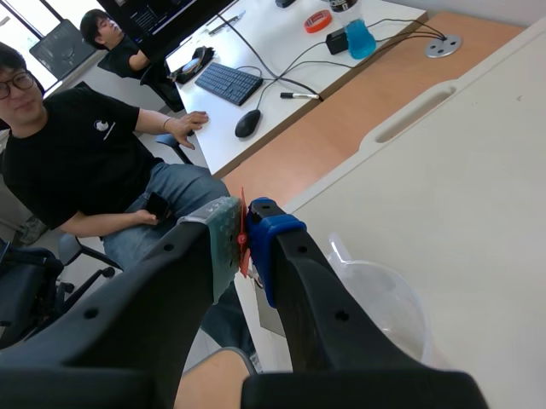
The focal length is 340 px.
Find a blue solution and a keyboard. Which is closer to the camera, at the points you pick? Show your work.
Blue solution: at (361, 40), depth: about 83.8 cm
Keyboard: at (232, 84), depth: about 112.7 cm
Comparison: 83.8 < 112.7
Closer to the camera: blue solution
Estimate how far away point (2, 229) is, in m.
2.933
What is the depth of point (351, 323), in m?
0.063
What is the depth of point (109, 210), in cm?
120.4
